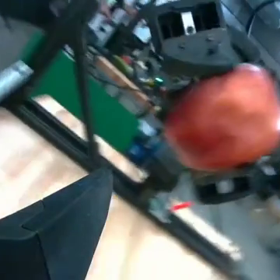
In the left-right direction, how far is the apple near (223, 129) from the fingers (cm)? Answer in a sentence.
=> The lateral shift required before the jaws line up with the apple near (223, 129) is 1.5 cm to the right.
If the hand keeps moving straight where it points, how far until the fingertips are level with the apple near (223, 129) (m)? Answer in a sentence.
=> In the gripper's forward direction, the gap from the tips to the apple near (223, 129) measures 0.043 m.
